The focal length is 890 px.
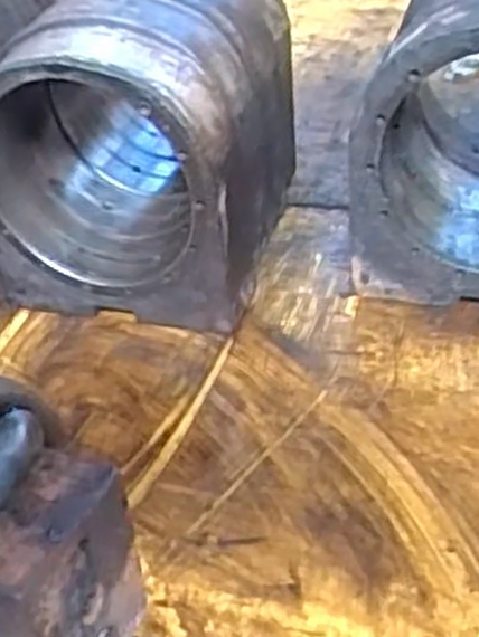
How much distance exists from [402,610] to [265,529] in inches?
4.73

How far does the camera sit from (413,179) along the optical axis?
2.840 feet

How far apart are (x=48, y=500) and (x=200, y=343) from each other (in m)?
0.476

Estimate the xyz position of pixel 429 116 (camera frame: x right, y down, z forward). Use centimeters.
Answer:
(19.6, -20.6, 95.0)

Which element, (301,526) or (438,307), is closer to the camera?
(301,526)

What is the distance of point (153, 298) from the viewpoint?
853 millimetres

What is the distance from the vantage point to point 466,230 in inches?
34.17

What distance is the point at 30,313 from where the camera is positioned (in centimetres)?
90.8

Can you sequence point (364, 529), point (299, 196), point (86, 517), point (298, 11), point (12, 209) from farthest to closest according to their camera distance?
1. point (298, 11)
2. point (299, 196)
3. point (12, 209)
4. point (364, 529)
5. point (86, 517)

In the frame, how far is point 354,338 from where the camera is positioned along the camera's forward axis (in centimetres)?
83.0

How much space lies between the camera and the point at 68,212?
0.914 meters

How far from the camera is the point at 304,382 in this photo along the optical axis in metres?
0.787

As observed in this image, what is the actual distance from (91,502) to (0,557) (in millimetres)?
44

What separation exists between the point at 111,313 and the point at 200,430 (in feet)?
0.624

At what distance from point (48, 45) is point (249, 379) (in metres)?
0.329

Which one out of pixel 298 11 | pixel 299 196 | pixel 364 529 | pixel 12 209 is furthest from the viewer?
pixel 298 11

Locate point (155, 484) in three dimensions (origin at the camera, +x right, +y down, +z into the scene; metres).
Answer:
(-0.068, 0.135, 0.709)

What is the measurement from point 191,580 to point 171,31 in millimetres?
469

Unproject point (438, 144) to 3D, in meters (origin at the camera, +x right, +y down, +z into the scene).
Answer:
(0.204, -0.177, 0.945)

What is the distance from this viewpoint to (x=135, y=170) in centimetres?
100.8

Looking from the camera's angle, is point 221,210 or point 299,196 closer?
point 221,210

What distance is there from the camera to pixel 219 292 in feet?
2.738

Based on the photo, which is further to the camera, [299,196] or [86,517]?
[299,196]
